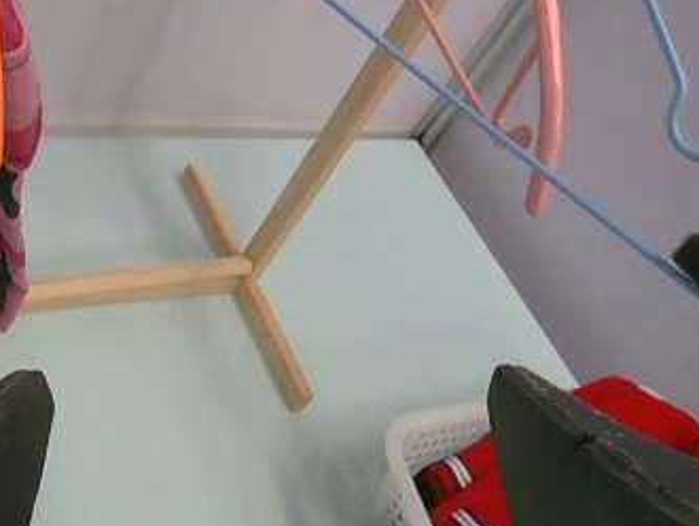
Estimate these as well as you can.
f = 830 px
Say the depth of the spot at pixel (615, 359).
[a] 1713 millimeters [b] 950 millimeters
b
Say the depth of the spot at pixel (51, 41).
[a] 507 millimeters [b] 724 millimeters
b
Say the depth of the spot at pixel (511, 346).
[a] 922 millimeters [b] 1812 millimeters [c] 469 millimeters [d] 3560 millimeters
a
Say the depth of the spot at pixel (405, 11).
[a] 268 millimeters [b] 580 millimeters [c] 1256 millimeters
b
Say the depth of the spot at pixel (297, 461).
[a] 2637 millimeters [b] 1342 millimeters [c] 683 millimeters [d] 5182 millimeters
c
